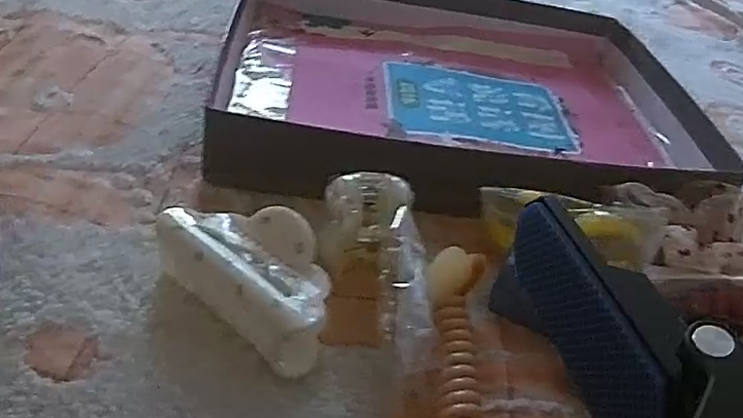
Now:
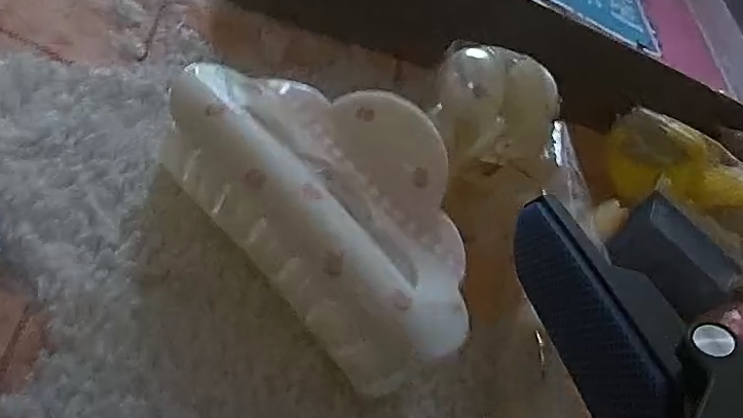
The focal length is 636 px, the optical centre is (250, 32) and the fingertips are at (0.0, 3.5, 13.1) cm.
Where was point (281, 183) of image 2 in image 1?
[211, 257]
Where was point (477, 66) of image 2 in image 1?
[346, 184]
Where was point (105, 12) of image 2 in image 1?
[129, 199]
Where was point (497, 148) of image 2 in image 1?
[367, 231]
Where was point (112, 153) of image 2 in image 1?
[134, 267]
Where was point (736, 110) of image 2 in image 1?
[638, 172]
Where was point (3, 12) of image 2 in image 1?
[67, 203]
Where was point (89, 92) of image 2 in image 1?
[120, 240]
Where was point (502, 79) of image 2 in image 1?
[362, 189]
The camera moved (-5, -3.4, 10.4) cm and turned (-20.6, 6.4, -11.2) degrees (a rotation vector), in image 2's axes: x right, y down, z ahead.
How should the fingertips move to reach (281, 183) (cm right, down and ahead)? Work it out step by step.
In image 1: (211, 257)
Lens distortion: too large to triangulate
Estimated depth ≈ 11.6 cm
Right of the camera = (x - centre x) * depth / focal length = (281 - 250) * 11.6 / 636 = 0.6 cm
Down from the camera = (y - centre y) * depth / focal length = (183 - 32) * 11.6 / 636 = 2.8 cm
From the fingertips = (right, down, depth) - fingertips = (0.6, 2.8, 11.6) - (0.0, 3.5, 13.1) = (0.6, -0.7, -1.5) cm
Is that point where the fingertips would close? maybe
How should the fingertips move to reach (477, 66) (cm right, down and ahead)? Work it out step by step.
In image 1: (346, 184)
Lens distortion: small
Without the rotation = (346, 184) rotated by (20.6, -6.4, 11.2) degrees = (264, -39)
Parallax in x = 264 - 477 = -213 px
Pixels from centre = 264 - 250 = 14 px
Depth = (focal length * move right - pixels from centre * move ahead) / parallax = (636 * (-5) - 14 * 10.4) / (-213) = (-3180 - 145.6) / (-213) = -3325.6 / (-213) = 15.6 cm
Right of the camera ≈ 5.8 cm
Down from the camera ≈ 0.9 cm
From the fingertips = (right, down, depth) - fingertips = (5.8, 0.9, 15.6) - (0.0, 3.5, 13.1) = (5.8, -2.6, 2.5) cm
Is that point where the fingertips would close? no
